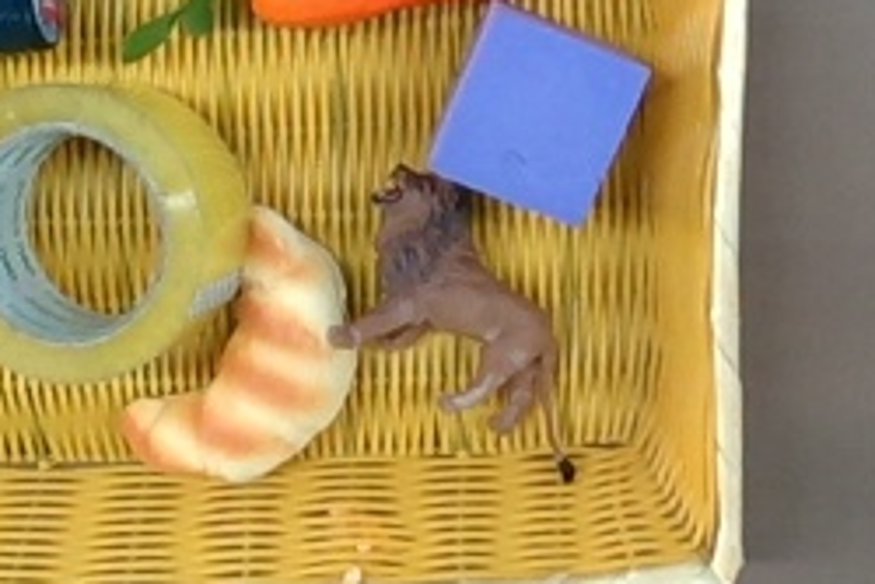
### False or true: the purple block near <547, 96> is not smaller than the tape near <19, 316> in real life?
false

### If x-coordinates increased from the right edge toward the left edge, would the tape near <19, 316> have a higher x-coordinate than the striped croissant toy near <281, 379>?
yes

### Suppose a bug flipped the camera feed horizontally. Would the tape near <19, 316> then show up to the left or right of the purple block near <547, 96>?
right

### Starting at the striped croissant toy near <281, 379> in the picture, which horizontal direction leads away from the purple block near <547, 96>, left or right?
left

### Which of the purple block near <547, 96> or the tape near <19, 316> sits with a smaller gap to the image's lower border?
the tape

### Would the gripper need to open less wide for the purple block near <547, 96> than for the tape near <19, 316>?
yes

